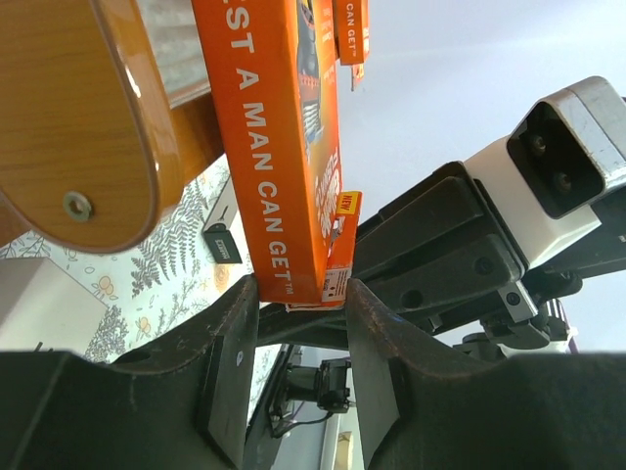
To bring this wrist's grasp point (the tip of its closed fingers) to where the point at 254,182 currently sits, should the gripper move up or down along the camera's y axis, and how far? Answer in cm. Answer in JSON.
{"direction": "up", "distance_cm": 3.5}

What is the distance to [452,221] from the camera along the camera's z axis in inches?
6.57

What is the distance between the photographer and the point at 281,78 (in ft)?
0.317

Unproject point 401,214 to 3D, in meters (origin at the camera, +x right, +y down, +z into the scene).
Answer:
(0.044, -0.011, 0.177)

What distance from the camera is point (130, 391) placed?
0.045 metres

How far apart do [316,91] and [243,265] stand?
0.432 m

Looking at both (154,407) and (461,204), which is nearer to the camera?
(154,407)

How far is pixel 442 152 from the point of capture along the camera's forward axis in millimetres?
760

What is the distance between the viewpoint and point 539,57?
657 mm

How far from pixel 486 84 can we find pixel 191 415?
78.6 cm

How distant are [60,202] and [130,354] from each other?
0.034 m

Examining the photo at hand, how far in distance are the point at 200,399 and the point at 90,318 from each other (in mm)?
202

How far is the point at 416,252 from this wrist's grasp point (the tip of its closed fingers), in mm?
58

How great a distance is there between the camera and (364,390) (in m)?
0.098

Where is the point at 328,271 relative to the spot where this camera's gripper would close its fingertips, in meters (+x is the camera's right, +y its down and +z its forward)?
(0.010, -0.005, 0.003)

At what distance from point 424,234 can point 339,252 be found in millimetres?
40

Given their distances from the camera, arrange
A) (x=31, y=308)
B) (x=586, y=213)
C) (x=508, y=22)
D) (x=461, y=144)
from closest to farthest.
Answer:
(x=586, y=213) < (x=31, y=308) < (x=508, y=22) < (x=461, y=144)

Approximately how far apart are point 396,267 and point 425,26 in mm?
656

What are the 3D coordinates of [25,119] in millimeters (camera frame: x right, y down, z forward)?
(-50, -21, 68)

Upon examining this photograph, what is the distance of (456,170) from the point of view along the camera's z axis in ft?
0.581

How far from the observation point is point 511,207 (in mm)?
169

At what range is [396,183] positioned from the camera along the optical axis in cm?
80.7

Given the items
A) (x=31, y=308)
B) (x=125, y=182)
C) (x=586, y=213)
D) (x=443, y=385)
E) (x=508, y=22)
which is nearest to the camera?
(x=443, y=385)

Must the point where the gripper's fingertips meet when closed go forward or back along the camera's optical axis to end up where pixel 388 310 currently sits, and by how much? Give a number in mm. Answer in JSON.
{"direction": "back", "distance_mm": 43}

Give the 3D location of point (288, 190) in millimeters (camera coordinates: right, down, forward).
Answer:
(-5, -14, 116)

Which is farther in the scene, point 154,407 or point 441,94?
point 441,94
